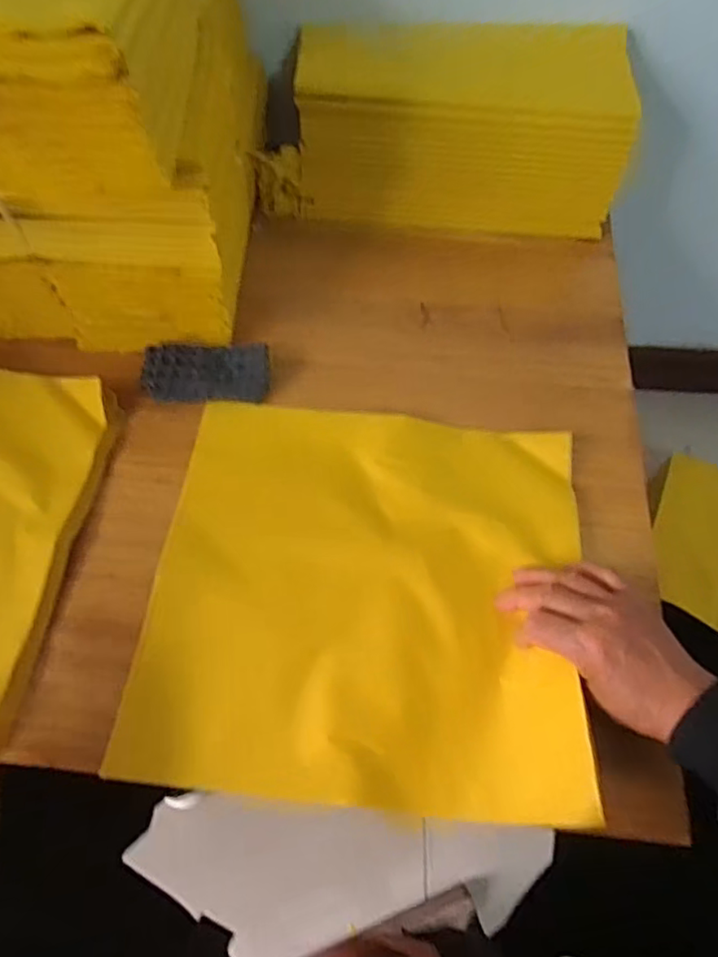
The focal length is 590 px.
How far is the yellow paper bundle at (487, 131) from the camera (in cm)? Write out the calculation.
Opposite edges: (300, 131), (638, 131)
True size: about 33.8 cm
Size in the image = 638 - 300 = 338 px
Depth = focal length * true size / size in the image = 590 * 33.8 / 338 = 59.0 cm
